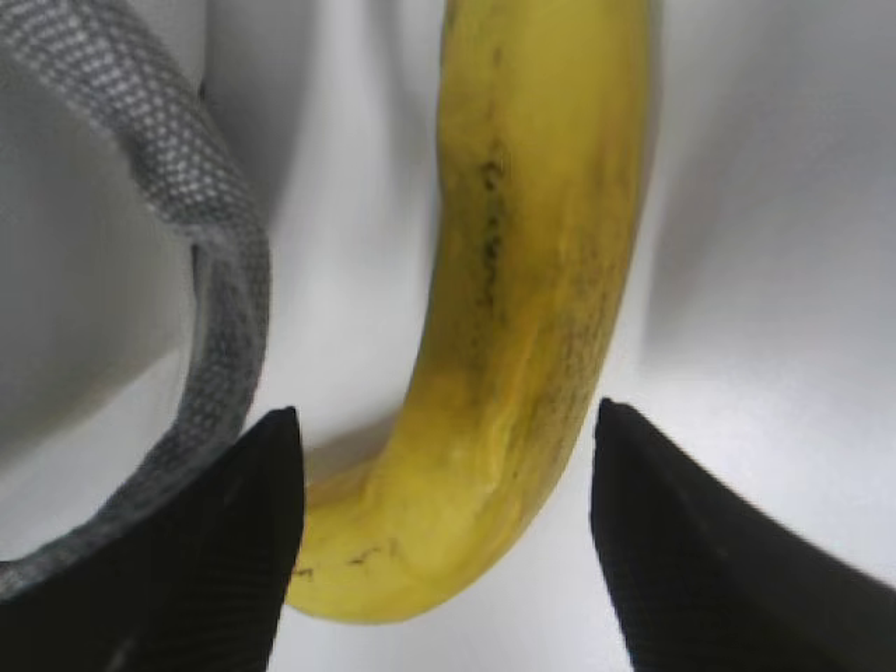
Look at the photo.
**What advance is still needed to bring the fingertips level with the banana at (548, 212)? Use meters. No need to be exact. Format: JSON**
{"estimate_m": 0.01}

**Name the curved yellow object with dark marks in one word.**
Banana

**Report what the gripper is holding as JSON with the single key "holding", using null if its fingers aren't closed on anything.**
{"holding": null}

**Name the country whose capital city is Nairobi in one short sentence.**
Nairobi is the capital of Kenya.

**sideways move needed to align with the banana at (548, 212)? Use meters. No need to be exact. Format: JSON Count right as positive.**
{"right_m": 0.02}

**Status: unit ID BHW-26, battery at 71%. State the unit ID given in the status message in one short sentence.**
The unit ID is BHW-26.

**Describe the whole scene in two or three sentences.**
A yellow banana with some dark marks on its peel lies on a pale surface. A grey, woven-looking band curves along the left side, in front of a pale grey object. Two dark gripper fingers reach in from the bottom of the view, spread apart.

